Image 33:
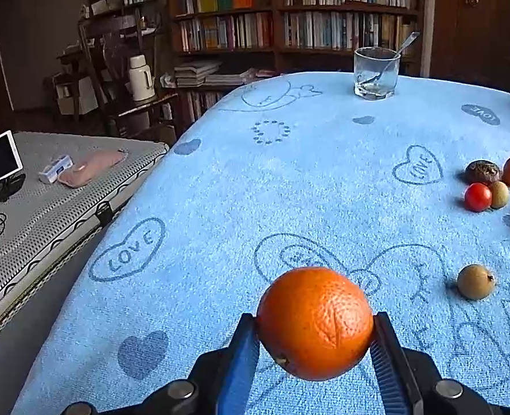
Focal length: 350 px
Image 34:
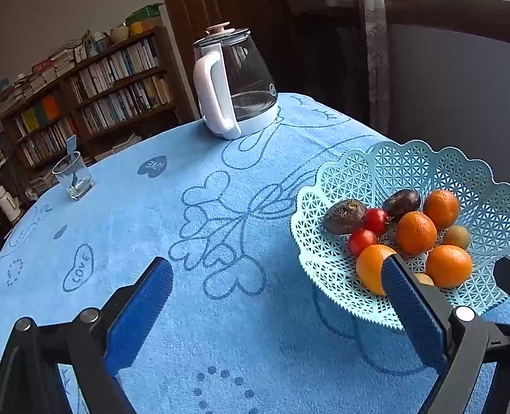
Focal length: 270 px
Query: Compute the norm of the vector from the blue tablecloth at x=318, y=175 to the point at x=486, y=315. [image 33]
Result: About 21.6 centimetres apart.
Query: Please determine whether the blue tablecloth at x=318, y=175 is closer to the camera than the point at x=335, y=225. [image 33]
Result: No
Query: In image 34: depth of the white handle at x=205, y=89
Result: Roughly 37.2 centimetres from the viewpoint.
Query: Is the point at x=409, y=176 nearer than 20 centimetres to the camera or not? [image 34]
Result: No
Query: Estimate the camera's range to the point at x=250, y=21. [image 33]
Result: Approximately 197.7 centimetres.
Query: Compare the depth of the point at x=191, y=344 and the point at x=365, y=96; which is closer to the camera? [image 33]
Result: The point at x=191, y=344 is nearer the lens.
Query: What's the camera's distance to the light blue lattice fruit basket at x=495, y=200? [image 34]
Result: About 18.3 centimetres from the camera.
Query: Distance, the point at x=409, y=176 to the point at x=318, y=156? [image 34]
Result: Straight line: 13.8 centimetres.
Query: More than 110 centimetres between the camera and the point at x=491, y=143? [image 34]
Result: No
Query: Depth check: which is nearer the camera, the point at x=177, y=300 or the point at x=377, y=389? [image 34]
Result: The point at x=377, y=389.
